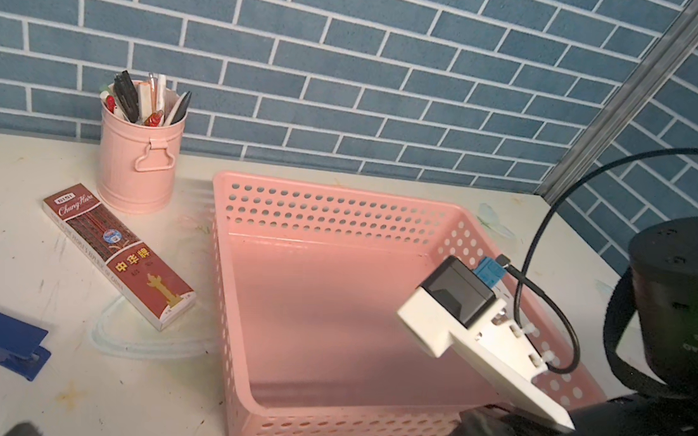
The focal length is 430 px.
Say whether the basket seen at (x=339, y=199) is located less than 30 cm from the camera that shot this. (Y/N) N.
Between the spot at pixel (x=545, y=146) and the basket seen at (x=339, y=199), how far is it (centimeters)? 52.3 cm.
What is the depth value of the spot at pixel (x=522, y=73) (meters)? 0.746 m.
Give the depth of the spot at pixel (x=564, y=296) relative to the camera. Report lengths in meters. 0.714 m.
